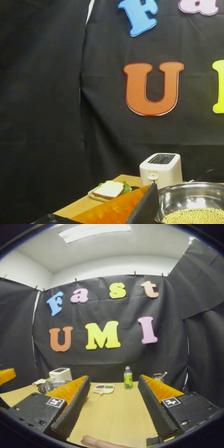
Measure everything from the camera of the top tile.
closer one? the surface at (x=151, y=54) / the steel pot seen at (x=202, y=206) steel pot seen at (x=202, y=206)
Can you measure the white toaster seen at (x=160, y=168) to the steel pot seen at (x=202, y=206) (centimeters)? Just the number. 20.0
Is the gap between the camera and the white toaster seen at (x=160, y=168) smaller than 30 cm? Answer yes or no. no
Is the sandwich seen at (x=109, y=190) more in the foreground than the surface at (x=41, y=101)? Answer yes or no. yes
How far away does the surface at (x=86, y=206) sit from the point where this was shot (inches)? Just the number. 24.7
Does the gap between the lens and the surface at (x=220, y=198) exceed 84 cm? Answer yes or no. no
